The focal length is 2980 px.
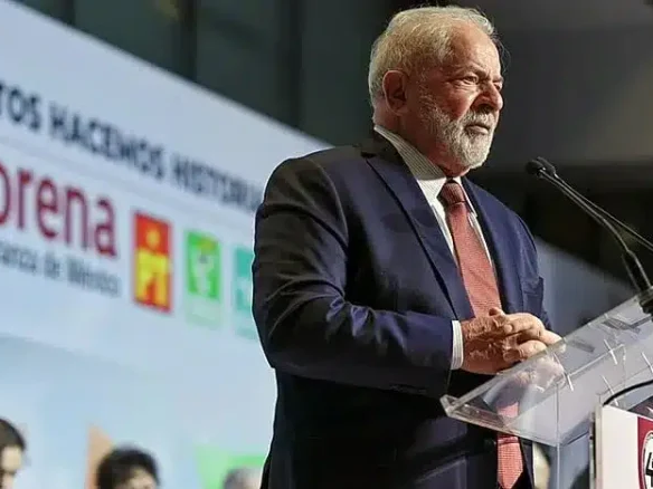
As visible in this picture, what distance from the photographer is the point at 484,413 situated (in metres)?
3.59

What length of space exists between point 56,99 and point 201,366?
1372 millimetres

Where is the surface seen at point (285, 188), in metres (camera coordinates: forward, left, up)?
(3.95, 0.05, 0.07)

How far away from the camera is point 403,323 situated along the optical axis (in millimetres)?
3656

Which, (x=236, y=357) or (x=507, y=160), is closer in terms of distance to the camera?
(x=236, y=357)

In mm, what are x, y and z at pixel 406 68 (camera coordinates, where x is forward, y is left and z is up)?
(4189, -112, 248)

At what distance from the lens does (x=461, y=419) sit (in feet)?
11.9

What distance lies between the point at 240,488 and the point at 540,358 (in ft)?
21.1

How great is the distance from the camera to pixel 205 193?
9773 mm

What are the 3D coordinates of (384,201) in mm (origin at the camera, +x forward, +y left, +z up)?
(3998, -77, 58)

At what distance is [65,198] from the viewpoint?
8.36m

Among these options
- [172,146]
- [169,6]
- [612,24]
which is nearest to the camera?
[172,146]

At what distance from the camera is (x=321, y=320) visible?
360 centimetres

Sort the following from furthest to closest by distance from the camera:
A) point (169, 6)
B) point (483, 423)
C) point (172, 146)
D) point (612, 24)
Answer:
point (612, 24)
point (169, 6)
point (172, 146)
point (483, 423)

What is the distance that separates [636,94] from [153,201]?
755cm

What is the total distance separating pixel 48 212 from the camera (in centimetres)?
819

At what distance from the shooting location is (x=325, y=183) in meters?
3.97

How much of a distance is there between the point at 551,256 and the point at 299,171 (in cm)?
1124

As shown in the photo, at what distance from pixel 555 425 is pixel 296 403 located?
337 mm

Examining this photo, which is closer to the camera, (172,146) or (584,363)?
(584,363)

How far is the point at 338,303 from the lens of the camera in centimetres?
365

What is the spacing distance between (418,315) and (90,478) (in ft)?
15.9

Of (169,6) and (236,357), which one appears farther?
(169,6)
